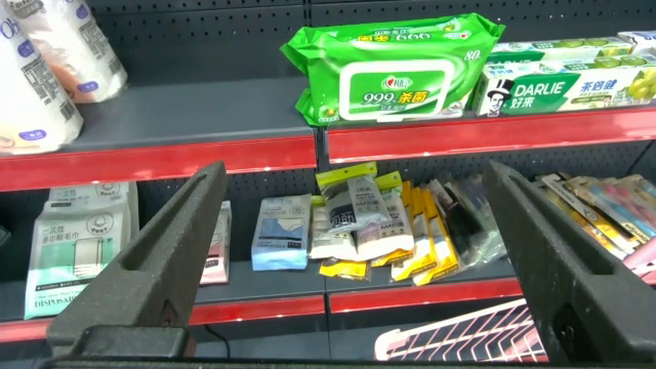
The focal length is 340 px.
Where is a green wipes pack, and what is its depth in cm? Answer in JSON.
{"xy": [393, 71], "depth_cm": 32.0}
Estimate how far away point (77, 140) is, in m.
0.387
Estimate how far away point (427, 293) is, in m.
0.672
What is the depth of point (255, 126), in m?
0.390
